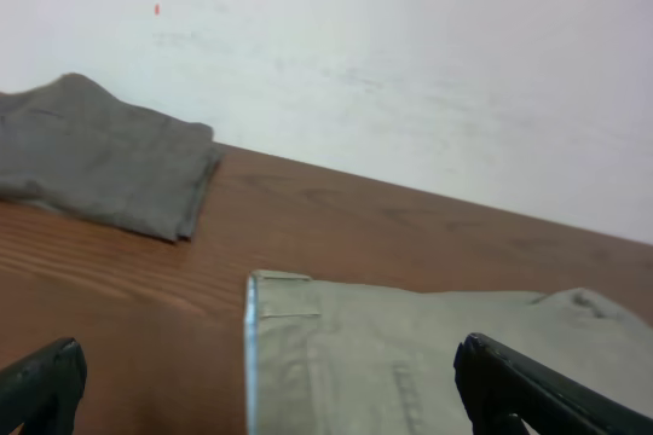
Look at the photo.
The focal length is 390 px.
How deep is the khaki cloth seen at (353, 343) relative to the fingertips, in the gripper's pointing direction? (Unit: cm) Digits only.
Answer: 17.6
Say whether the khaki cloth seen at (353, 343) is left of the gripper.
Answer: No.
